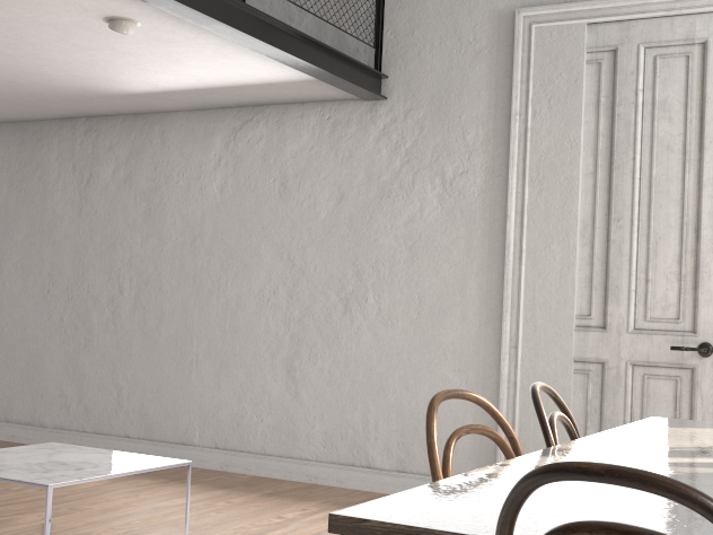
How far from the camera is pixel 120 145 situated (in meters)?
7.38

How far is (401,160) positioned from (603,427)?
203 cm

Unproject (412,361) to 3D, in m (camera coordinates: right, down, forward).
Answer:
(0.34, 0.58, 6.11)

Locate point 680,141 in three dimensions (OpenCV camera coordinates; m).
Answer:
(1.78, -0.69, 5.45)

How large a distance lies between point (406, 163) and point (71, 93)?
2.30m

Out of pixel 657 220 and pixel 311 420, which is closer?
pixel 657 220

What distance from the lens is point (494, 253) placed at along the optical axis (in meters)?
5.90

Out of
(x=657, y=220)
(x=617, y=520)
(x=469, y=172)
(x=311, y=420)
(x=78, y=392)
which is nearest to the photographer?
(x=617, y=520)

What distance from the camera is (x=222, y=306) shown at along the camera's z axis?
269 inches

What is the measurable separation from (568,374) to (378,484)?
1388mm

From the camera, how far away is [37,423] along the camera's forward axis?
7.60 meters

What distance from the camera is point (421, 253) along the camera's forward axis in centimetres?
613

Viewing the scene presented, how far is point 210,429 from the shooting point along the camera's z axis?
682 cm

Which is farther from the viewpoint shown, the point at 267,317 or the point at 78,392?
the point at 78,392

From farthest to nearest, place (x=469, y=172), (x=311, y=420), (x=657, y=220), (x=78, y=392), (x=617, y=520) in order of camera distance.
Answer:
(x=78, y=392)
(x=311, y=420)
(x=469, y=172)
(x=657, y=220)
(x=617, y=520)

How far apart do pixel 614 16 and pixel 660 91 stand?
510mm

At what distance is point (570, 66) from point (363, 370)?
223cm

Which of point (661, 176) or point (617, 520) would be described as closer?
point (617, 520)

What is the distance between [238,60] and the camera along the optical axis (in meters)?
5.58

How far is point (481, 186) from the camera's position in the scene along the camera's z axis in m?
5.97

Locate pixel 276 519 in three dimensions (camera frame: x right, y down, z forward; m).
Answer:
(-0.41, 1.31, 5.22)

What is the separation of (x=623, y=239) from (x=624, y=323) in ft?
1.53

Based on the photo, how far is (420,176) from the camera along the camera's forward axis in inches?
243
